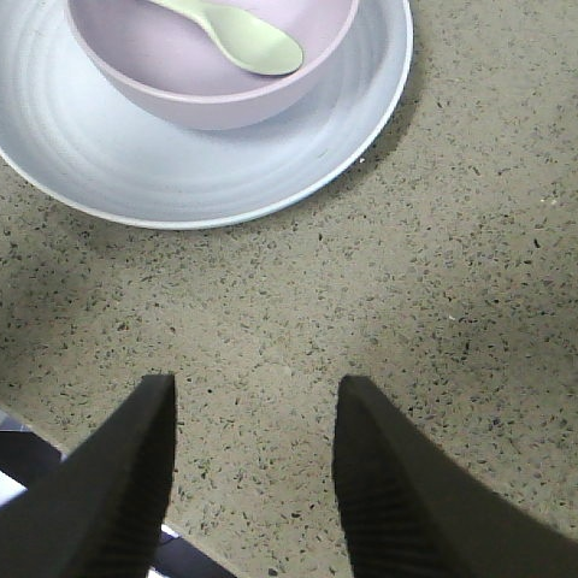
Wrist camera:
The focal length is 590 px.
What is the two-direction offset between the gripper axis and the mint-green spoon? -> That's 0.1 inches to the right and 2.7 inches up.
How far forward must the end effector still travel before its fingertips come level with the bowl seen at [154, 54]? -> Roughly 9.3 inches.
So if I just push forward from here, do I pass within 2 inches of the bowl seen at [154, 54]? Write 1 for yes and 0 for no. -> 0
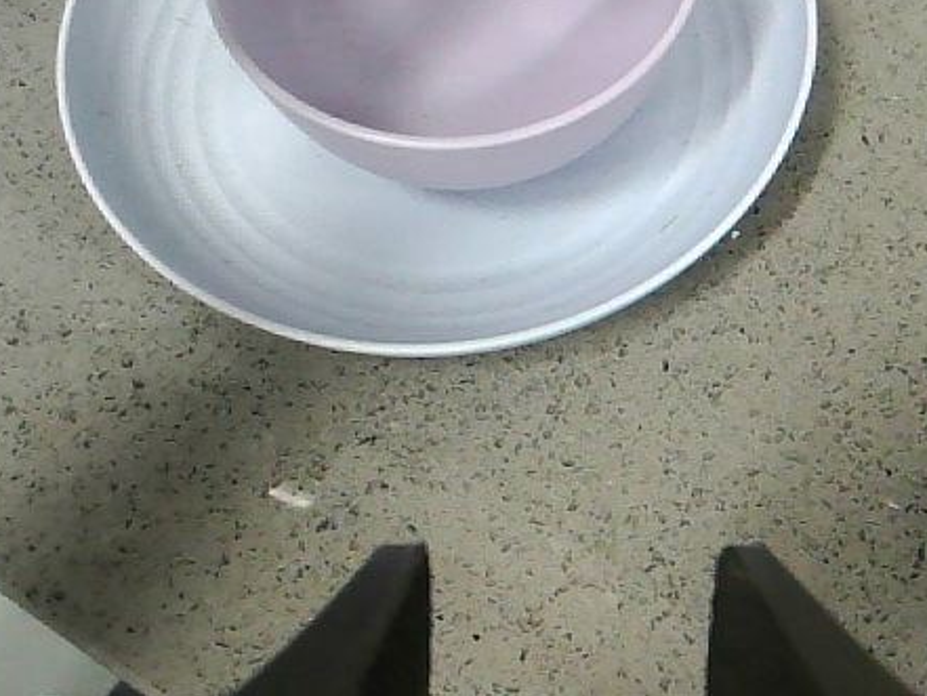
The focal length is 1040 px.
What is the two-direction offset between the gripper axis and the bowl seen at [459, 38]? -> That's 1.4 inches to the left and 1.9 inches up.
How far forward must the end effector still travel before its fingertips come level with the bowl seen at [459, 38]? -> Roughly 9.7 inches.
